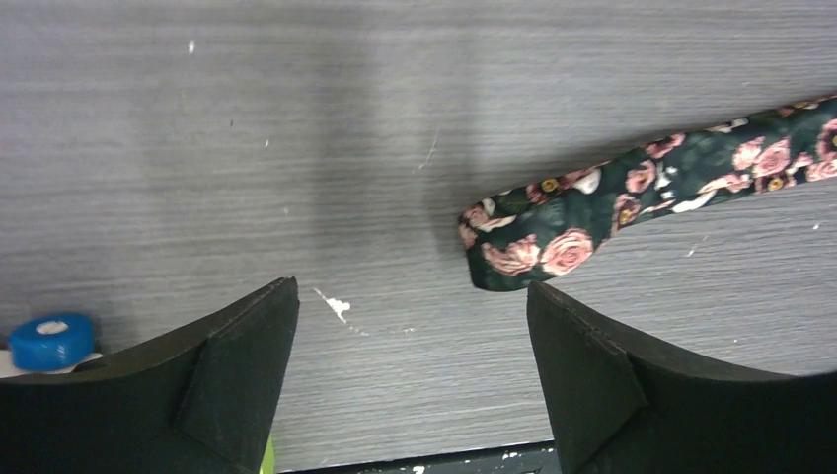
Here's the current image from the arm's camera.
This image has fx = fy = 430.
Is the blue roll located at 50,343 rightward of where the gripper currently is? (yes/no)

no

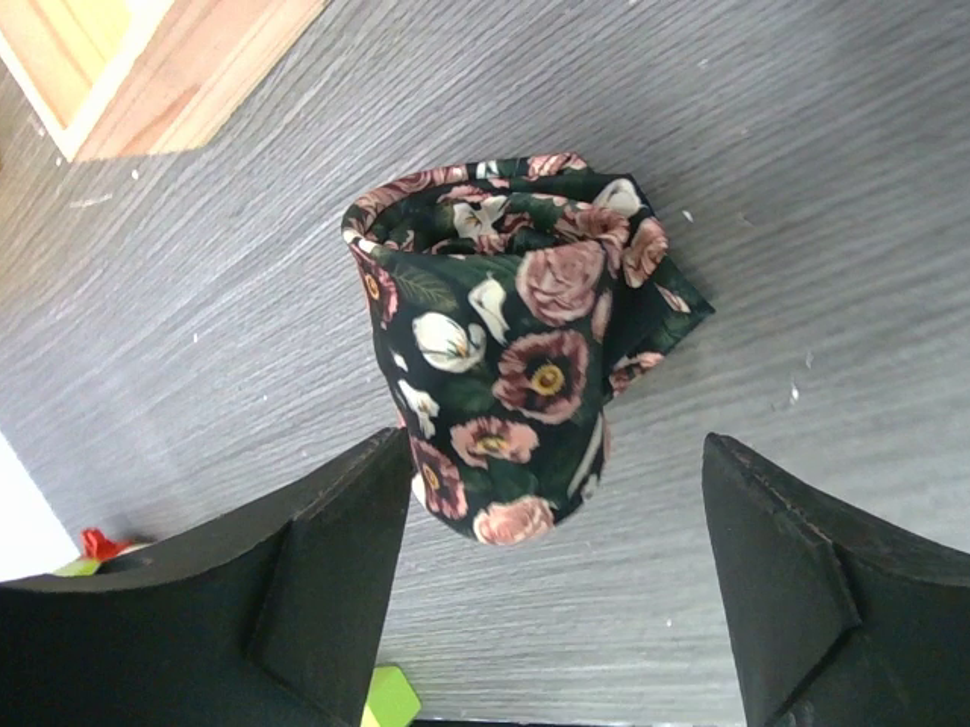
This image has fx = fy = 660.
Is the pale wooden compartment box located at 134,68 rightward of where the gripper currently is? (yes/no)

no

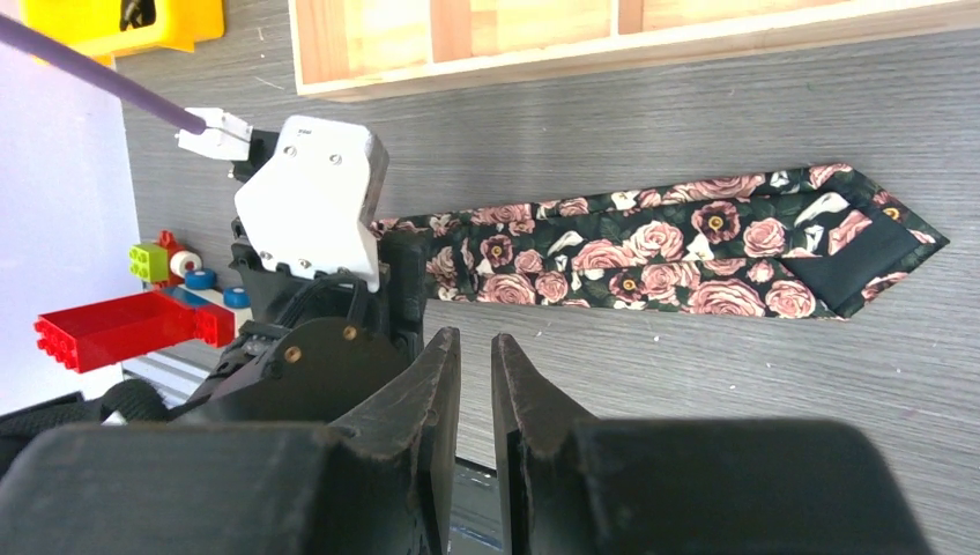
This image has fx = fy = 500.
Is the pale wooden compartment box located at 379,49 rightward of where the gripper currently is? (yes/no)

no

